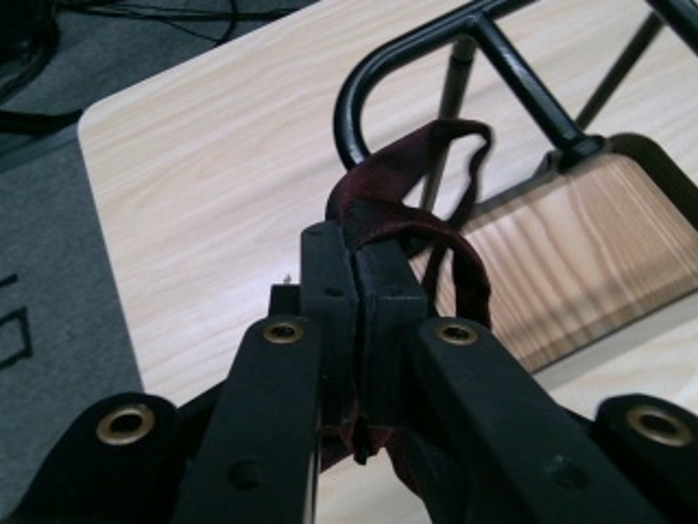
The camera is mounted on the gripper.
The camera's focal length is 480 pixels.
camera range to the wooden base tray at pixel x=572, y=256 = 29.4cm
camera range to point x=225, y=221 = 33.2cm
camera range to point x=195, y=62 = 38.6cm
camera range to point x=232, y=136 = 35.7cm
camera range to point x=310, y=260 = 9.9cm
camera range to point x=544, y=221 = 30.3cm
